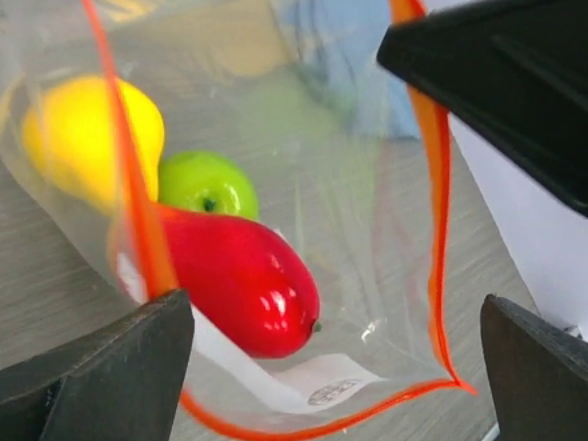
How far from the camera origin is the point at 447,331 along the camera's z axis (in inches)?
20.49

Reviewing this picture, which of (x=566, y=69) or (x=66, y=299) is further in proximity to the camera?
(x=66, y=299)

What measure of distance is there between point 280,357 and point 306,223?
0.231 meters

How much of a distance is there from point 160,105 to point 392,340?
0.282m

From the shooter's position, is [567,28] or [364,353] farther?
[364,353]

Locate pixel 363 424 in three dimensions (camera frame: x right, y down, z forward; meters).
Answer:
(0.057, 0.168, 0.420)

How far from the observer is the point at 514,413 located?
114 mm

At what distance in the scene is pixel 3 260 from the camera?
0.318m

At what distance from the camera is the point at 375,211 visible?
52.1 centimetres

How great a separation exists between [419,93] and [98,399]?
4.82 inches

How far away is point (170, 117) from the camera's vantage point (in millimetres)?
421

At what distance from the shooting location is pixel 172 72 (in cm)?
43.9

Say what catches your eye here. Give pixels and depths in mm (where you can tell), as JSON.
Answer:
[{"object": "long red fruit", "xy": [243, 283], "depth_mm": 237}, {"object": "orange-red zipper", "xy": [134, 196]}, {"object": "green apple", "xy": [210, 183], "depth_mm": 324}, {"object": "yellow fruit", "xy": [90, 136], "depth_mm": 289}]

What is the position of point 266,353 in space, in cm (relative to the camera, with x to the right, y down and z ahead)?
(-1.2, 6.0, 23.6)

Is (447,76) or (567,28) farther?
(447,76)

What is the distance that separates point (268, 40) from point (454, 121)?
27.8 centimetres

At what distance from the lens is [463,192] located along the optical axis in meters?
0.626

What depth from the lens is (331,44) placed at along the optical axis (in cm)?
56.5
